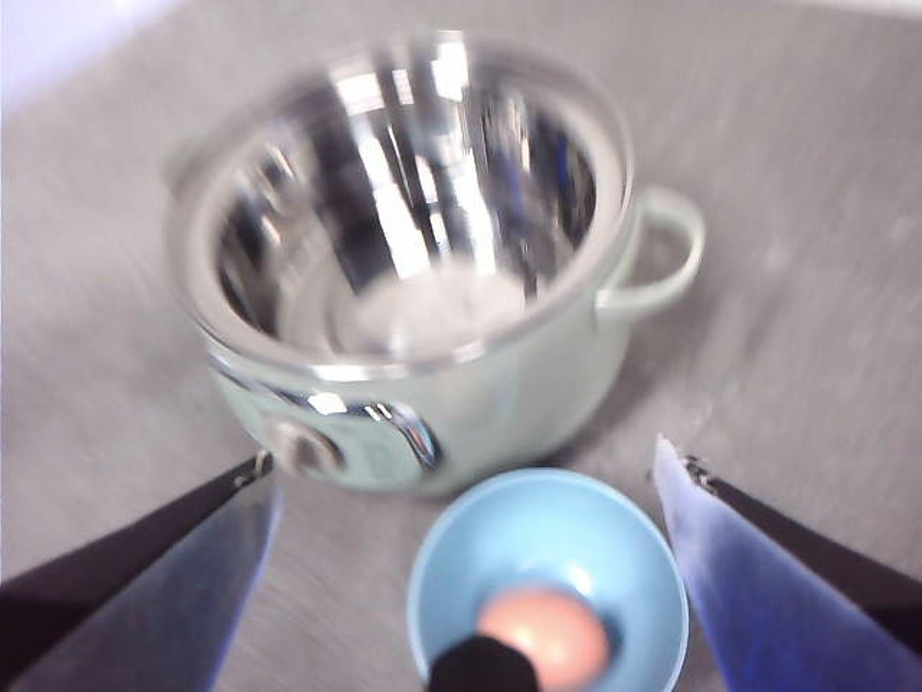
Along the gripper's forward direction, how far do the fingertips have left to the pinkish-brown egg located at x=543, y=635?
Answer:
It's 11.1 cm.
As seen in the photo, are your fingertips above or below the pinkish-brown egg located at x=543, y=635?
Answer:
The fingertips appear above the pinkish-brown egg located at x=543, y=635 in the photo.
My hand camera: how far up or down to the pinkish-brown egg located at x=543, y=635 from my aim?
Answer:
Nudge it 15.6 cm down.
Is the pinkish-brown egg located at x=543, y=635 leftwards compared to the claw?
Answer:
no
